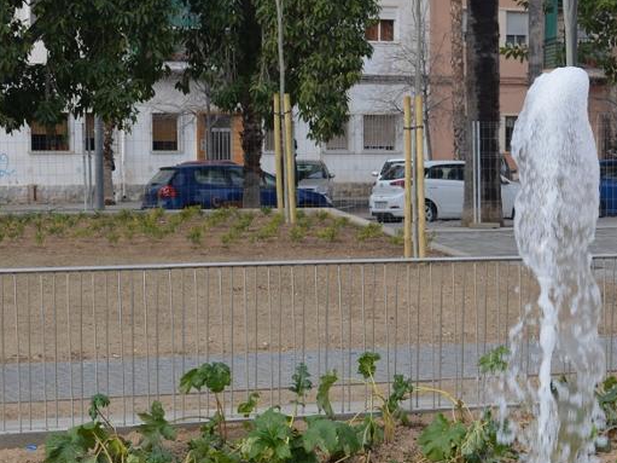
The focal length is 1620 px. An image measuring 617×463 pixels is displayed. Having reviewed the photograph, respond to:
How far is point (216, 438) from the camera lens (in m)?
8.96

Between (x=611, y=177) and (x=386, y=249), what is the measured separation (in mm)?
15621

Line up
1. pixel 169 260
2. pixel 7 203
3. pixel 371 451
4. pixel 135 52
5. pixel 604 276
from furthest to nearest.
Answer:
pixel 7 203
pixel 135 52
pixel 169 260
pixel 604 276
pixel 371 451

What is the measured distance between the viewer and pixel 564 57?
97.2 ft

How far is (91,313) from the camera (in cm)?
990

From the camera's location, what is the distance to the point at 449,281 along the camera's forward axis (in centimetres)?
1055

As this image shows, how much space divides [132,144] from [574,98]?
150 ft

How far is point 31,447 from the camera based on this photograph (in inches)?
361

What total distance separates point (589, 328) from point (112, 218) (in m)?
15.1

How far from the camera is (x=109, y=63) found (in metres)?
28.8

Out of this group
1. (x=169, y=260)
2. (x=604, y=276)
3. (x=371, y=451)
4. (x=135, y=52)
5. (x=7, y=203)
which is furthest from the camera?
(x=7, y=203)

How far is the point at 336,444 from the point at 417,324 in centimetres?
211

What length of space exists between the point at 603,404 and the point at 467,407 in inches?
32.3

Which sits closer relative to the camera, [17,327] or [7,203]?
[17,327]

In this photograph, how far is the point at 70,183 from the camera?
4836cm

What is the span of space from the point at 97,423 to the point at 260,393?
5.77 ft

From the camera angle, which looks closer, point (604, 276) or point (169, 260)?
point (604, 276)

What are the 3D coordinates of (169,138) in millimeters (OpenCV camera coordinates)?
(-4608, -3084, 53813)

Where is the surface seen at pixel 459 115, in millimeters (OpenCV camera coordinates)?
(4416, -3394, 48202)

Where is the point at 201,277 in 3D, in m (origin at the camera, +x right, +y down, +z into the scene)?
(-0.67, 0.29, 10.13)

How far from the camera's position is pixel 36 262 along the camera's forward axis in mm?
19479

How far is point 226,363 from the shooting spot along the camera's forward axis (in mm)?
10725

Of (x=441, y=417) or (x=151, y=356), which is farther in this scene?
(x=151, y=356)
